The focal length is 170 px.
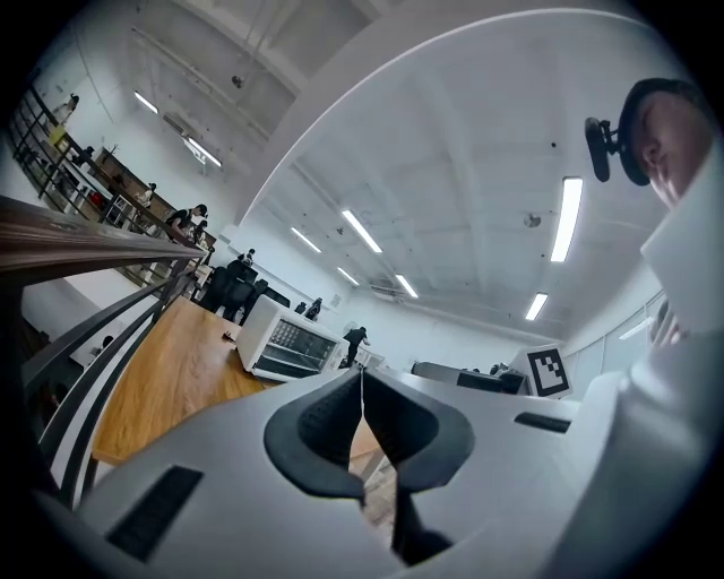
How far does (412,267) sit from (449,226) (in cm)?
209.1

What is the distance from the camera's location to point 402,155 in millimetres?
2200

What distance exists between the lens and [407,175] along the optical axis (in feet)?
8.16

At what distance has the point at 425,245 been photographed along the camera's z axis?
152.62 inches

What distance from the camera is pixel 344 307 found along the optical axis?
6.44 m

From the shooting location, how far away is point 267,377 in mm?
533

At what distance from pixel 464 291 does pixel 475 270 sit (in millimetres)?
1240

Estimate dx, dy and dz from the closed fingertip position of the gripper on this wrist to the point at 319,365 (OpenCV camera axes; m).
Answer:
(-0.204, 0.317, 0.628)

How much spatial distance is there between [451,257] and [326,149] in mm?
3525

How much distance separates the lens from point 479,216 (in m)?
2.50

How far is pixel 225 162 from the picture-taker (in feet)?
10.93

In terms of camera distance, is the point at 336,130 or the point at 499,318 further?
the point at 499,318

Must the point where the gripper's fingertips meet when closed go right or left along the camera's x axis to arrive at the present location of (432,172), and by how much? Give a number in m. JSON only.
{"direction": "right", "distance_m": 1.086}

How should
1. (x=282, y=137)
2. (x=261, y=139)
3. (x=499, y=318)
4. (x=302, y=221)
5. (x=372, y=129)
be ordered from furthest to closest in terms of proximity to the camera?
1. (x=302, y=221)
2. (x=499, y=318)
3. (x=261, y=139)
4. (x=372, y=129)
5. (x=282, y=137)

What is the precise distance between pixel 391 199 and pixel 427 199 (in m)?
0.69

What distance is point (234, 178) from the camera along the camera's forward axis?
3789mm

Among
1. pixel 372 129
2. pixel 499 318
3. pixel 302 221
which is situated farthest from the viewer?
pixel 302 221

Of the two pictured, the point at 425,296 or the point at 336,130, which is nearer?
the point at 336,130

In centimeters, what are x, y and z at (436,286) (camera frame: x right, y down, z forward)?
(246.3, 1.2, 539.7)

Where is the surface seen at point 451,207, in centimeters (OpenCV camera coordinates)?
(157.7, -138.4, 263.3)

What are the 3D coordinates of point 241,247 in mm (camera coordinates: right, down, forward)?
(-3586, -1173, 4415)

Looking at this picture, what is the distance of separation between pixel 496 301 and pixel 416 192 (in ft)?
12.76

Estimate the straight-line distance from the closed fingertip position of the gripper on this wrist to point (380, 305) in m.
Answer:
5.92

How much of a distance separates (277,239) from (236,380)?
5569mm

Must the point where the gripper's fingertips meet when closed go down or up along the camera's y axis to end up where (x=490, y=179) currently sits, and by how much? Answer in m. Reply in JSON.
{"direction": "up", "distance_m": 1.583}

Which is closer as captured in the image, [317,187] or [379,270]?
[317,187]

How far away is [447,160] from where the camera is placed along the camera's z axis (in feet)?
6.38
